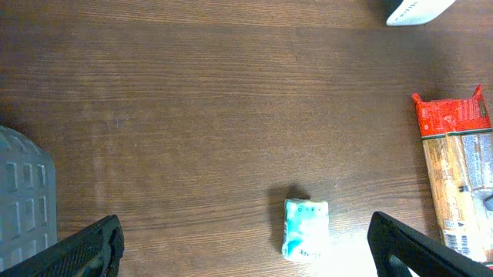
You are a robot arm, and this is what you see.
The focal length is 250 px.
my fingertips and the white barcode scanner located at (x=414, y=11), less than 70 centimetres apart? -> Yes
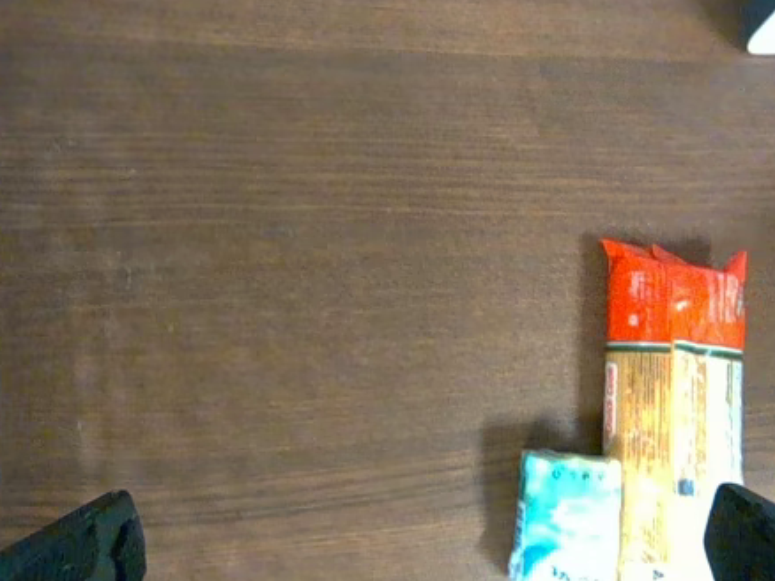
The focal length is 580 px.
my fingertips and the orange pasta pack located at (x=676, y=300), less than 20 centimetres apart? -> No
